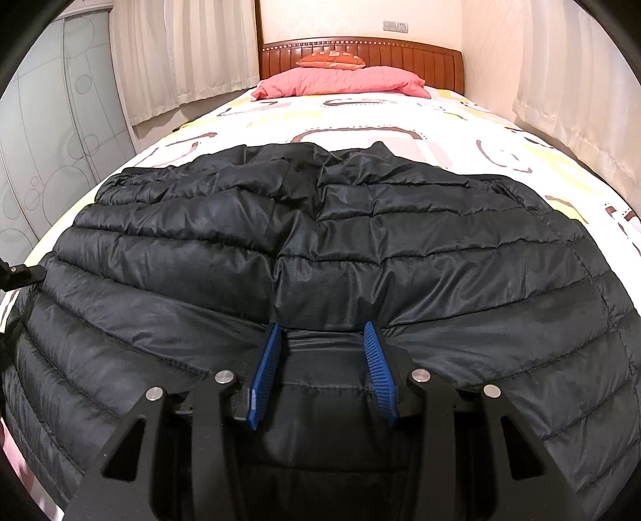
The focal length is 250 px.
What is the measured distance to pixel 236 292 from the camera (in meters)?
0.112

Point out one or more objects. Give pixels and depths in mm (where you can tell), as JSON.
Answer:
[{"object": "black quilted jacket", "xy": [320, 240], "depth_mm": 119}, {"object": "small orange cushion", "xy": [330, 60], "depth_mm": 901}, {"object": "bed", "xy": [400, 120], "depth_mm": 480}, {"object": "frosted wardrobe", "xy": [48, 160]}, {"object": "pink pillow", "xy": [341, 81], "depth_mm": 893}, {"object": "wooden headboard", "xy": [360, 52]}]

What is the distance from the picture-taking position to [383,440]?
0.075 metres

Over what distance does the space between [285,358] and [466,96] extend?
69.73 inches

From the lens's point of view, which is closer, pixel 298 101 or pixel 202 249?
pixel 202 249

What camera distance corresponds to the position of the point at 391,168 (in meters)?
0.155

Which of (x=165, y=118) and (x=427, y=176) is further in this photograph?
(x=165, y=118)

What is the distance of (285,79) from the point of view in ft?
3.045

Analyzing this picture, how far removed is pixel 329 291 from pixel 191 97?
74.33 inches

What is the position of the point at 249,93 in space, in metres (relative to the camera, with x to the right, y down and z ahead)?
(-0.426, -1.005, 1.093)

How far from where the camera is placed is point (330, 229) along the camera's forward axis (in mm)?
125

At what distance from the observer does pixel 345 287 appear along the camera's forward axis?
0.111 meters

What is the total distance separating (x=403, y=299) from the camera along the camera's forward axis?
0.109 metres

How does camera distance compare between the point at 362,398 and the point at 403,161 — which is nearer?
the point at 362,398

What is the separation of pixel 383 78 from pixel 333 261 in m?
1.164

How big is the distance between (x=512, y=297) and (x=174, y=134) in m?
0.922

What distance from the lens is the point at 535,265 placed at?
10.3 cm

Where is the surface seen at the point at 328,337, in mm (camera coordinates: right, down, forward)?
(2, 32, 113)
